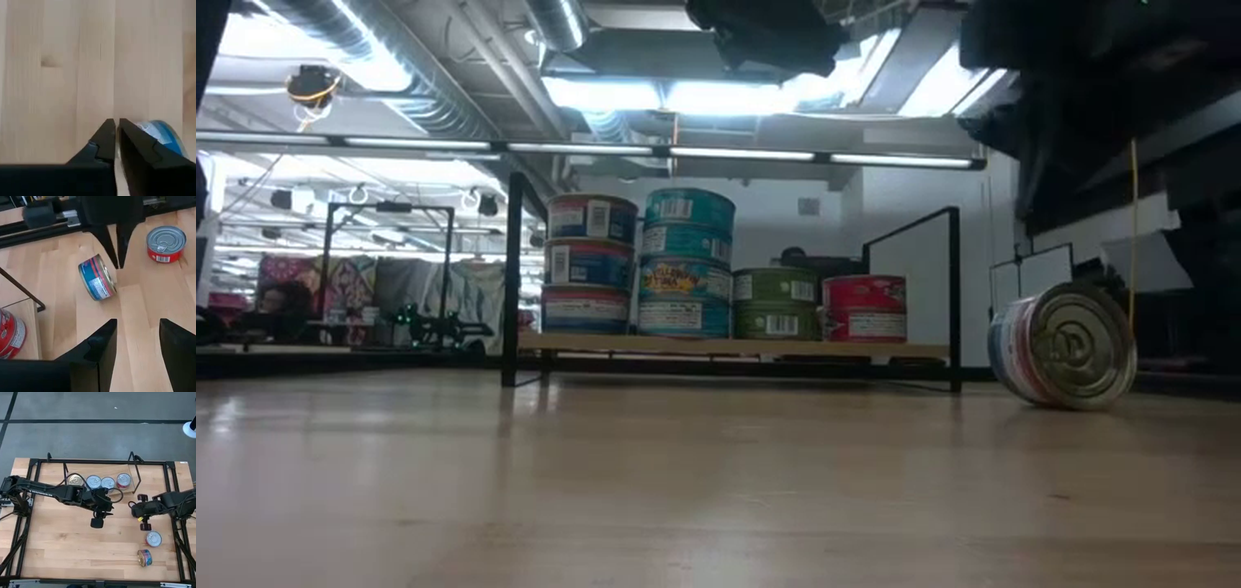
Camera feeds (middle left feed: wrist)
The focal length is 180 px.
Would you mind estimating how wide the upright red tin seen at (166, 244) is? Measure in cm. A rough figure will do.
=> 8
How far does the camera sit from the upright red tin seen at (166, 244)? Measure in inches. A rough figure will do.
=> 15
